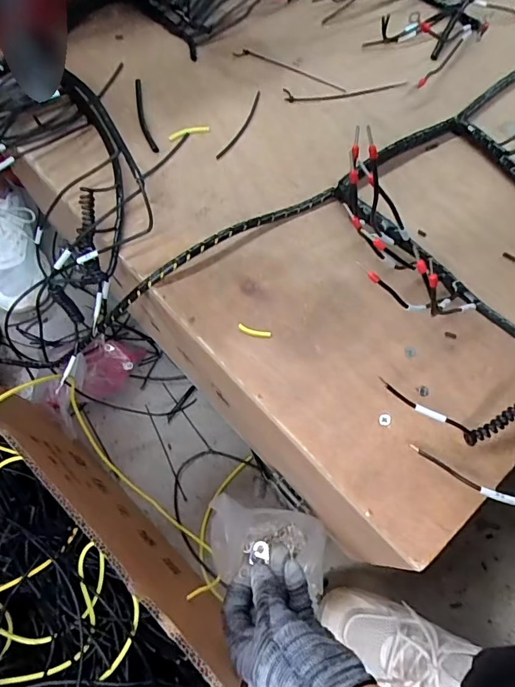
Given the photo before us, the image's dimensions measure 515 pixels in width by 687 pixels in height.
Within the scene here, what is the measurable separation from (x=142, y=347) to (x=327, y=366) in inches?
15.90

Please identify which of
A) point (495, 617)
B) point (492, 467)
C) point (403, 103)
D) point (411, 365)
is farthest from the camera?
point (495, 617)

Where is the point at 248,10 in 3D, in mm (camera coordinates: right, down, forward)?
(-11, -392, 531)

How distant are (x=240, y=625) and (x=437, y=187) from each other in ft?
1.36

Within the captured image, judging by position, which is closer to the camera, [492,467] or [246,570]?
[492,467]

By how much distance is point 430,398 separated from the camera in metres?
0.33

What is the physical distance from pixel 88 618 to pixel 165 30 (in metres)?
0.61

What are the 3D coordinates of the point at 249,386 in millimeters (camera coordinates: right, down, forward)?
(-6, 32, 340)

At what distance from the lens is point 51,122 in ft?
1.47

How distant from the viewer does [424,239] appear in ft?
1.27

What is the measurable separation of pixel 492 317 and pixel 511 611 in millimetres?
396

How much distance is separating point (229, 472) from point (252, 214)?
1.151 ft

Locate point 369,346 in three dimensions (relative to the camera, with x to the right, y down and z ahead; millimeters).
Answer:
(87, 3, 353)

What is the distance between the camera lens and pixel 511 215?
15.41 inches

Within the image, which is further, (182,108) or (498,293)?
(182,108)

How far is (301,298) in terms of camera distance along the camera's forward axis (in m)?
0.37

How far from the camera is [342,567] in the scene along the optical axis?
55.8 centimetres

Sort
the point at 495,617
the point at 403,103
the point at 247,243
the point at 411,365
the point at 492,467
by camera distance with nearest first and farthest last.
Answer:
the point at 492,467 → the point at 411,365 → the point at 247,243 → the point at 403,103 → the point at 495,617

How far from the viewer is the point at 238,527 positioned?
440 mm

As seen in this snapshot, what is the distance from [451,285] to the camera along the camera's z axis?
0.35 metres

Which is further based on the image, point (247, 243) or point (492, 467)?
point (247, 243)

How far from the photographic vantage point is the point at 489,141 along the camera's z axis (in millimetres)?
418

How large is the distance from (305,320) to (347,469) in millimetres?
118
